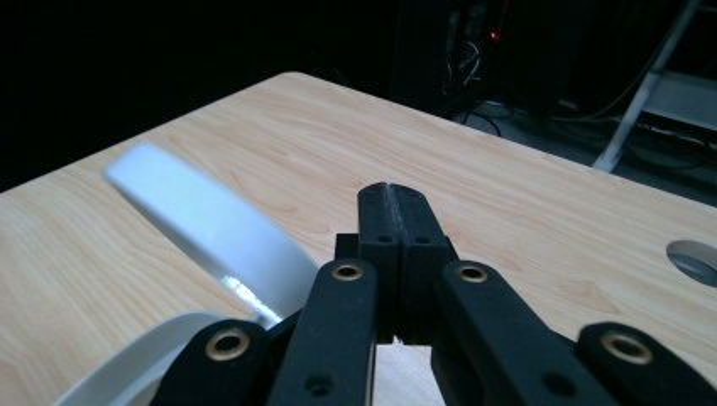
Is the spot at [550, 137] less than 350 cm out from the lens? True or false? True
